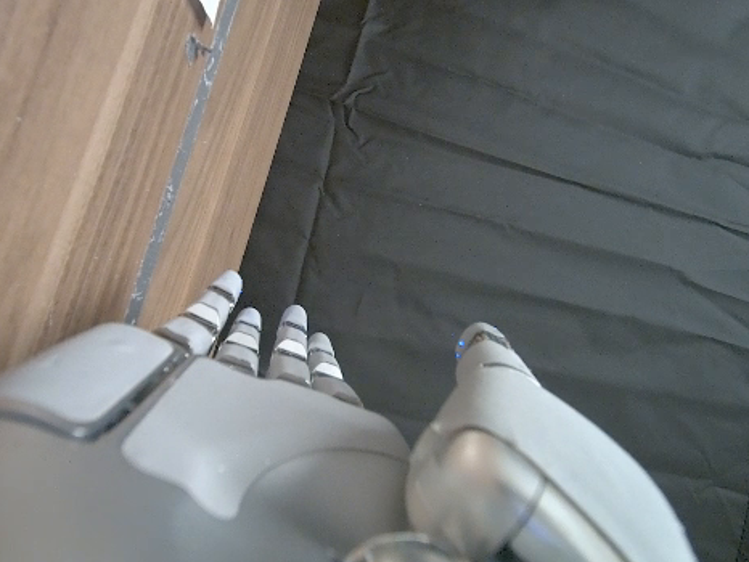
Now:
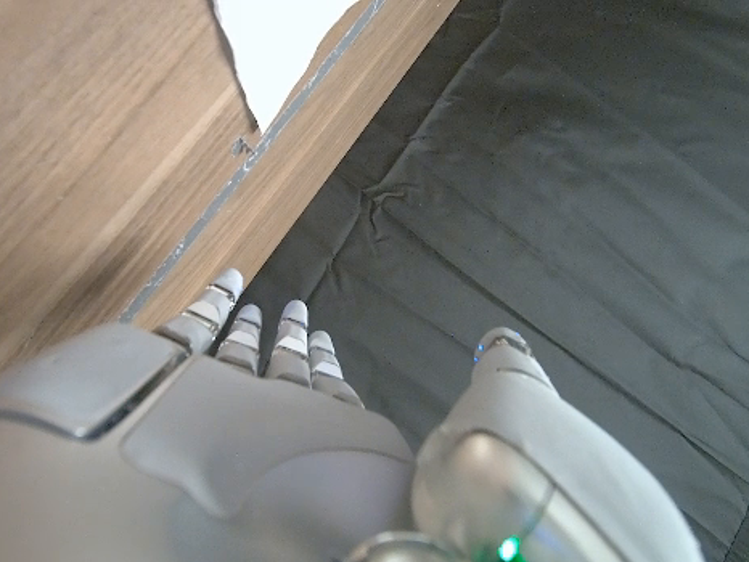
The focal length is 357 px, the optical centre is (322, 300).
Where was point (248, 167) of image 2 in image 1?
[209, 80]
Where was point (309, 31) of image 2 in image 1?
out of view
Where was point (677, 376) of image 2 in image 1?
[702, 168]
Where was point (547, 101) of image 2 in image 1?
out of view
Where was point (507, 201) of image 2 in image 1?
[482, 52]
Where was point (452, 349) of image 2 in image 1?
[470, 226]
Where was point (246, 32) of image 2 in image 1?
out of view
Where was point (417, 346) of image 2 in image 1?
[434, 236]
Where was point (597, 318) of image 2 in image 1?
[606, 140]
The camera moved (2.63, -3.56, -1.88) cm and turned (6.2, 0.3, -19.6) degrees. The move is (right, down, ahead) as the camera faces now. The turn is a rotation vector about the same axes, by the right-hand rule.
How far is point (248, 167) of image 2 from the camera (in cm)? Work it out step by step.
Same point in image 1: (209, 80)
Lens distortion: small, but non-square pixels can throw off triangulation
Estimated depth ≈ 27.9 cm
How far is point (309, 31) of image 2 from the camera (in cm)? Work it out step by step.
Same point in image 1: out of view, so can't triangulate
Estimated depth ≈ 22.6 cm
